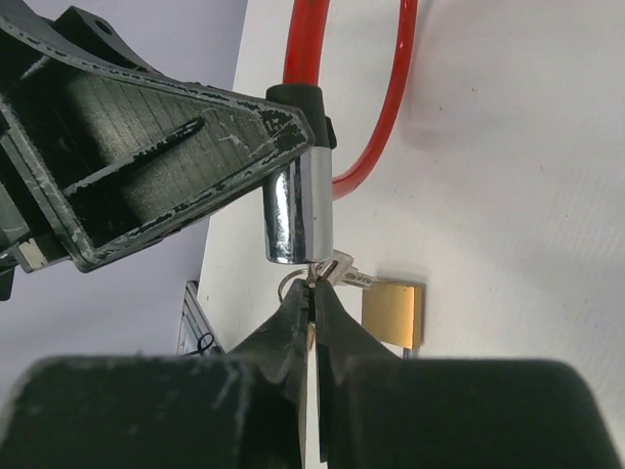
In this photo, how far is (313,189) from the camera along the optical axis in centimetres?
13.3

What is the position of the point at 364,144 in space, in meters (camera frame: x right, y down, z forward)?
(0.046, -0.079, 0.354)

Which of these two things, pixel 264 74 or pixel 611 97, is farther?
pixel 264 74

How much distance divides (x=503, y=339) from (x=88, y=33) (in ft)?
0.852

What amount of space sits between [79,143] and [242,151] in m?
0.057

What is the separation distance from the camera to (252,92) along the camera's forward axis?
577 mm

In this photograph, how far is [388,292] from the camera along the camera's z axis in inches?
11.63

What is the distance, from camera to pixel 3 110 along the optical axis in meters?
0.122

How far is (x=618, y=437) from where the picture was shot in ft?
0.598

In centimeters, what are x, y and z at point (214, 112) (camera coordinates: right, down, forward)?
(-3.1, -3.8, 12.6)

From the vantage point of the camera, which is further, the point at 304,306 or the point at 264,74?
the point at 264,74

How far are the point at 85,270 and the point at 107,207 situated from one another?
22 millimetres

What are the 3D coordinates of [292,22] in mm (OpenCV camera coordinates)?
(-7, -71, 134)

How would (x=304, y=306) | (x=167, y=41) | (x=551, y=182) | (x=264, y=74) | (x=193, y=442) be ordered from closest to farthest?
(x=193, y=442)
(x=304, y=306)
(x=551, y=182)
(x=264, y=74)
(x=167, y=41)

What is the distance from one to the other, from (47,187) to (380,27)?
310 millimetres

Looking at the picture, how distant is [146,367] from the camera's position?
0.111ft

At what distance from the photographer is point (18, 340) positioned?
0.702m

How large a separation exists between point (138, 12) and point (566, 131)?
25.78 inches

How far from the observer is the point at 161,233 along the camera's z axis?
0.135m

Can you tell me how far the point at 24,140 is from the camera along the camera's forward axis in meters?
0.123

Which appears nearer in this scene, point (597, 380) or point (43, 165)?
point (43, 165)

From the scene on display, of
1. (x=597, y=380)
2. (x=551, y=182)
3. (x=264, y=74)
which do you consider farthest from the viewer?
(x=264, y=74)

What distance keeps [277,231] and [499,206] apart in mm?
164
